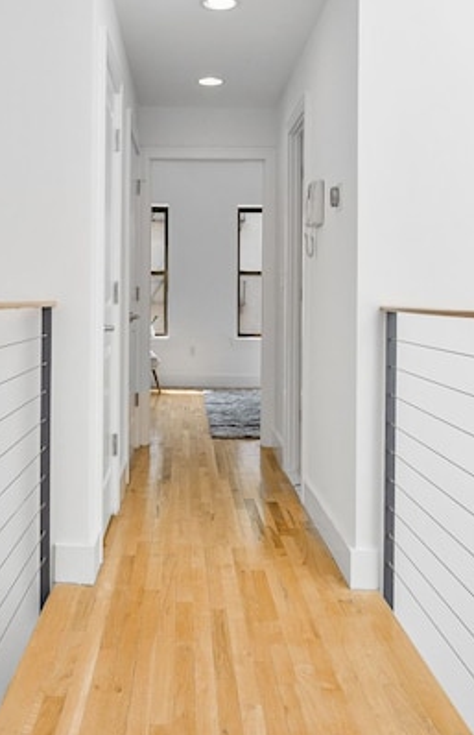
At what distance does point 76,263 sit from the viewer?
3.44 m

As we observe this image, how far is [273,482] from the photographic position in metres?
5.62

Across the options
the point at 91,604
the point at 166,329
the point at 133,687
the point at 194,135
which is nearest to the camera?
the point at 133,687

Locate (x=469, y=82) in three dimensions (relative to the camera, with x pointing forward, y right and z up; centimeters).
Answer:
(346, 83, 103)

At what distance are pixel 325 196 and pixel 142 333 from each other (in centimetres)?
276

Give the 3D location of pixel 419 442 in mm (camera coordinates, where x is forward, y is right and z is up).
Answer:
(3395, 624, -252)

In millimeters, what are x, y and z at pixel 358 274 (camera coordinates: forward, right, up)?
(3507, 435, 344)

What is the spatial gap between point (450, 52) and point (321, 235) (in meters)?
1.09

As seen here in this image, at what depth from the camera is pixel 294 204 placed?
238 inches

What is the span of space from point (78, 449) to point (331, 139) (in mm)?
1749

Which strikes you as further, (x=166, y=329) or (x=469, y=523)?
(x=166, y=329)

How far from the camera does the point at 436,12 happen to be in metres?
3.44

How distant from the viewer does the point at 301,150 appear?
588 centimetres

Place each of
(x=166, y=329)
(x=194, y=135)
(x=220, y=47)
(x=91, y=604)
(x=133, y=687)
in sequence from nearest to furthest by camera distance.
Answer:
(x=133, y=687), (x=91, y=604), (x=220, y=47), (x=194, y=135), (x=166, y=329)

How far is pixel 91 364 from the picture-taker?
11.5 ft

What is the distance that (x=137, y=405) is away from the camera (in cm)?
675

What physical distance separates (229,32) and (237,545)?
2.54m

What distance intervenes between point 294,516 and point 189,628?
5.51 ft

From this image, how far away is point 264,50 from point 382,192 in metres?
2.03

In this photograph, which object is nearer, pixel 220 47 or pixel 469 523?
pixel 469 523

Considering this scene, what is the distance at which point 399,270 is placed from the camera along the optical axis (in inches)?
138

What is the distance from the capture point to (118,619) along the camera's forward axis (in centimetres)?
316
